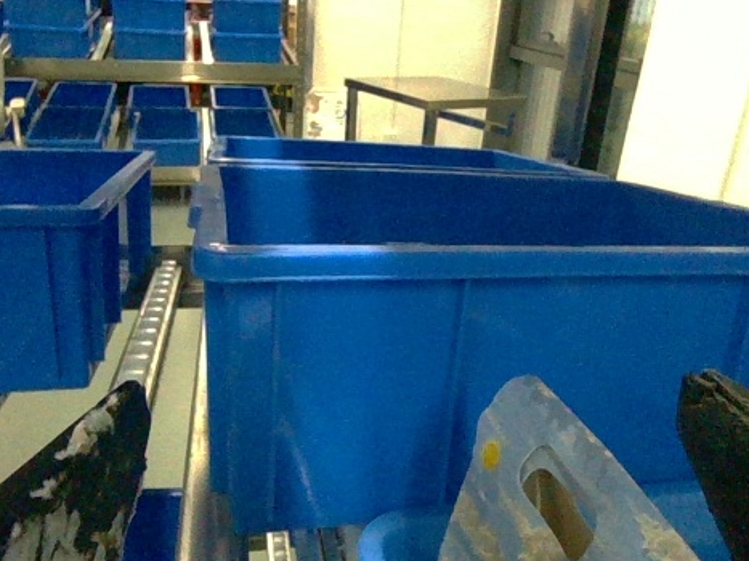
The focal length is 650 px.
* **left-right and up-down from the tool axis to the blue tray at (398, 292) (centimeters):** 1.1 right, then 12.1 down
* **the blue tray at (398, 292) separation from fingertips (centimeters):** 23.9
